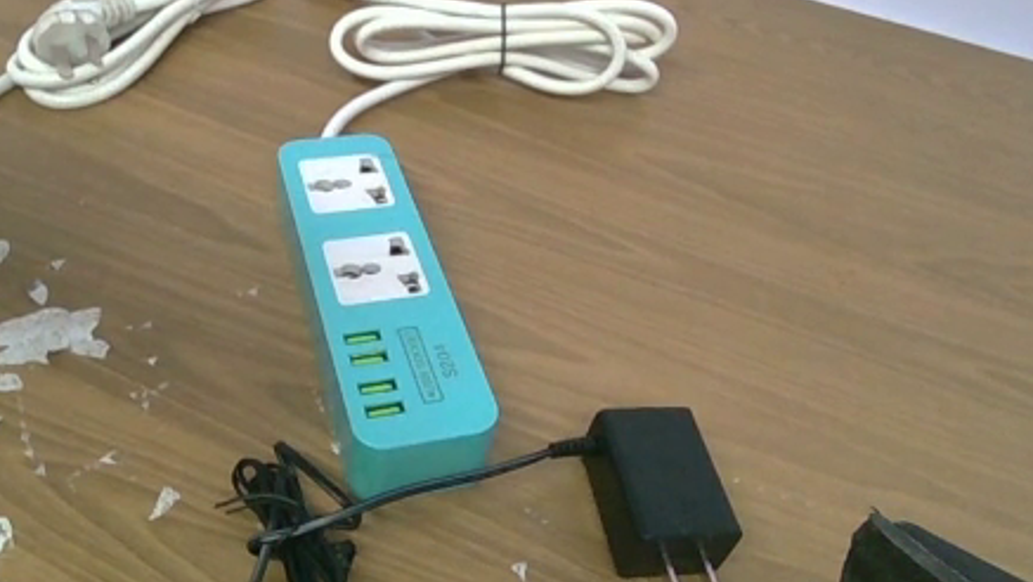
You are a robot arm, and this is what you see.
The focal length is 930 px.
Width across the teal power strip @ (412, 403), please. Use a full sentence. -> From the image, the width of the teal power strip @ (412, 403) is estimated at 5.2 centimeters.
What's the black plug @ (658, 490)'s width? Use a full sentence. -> To grasp the black plug @ (658, 490), the gripper must open about 3.9 centimeters.
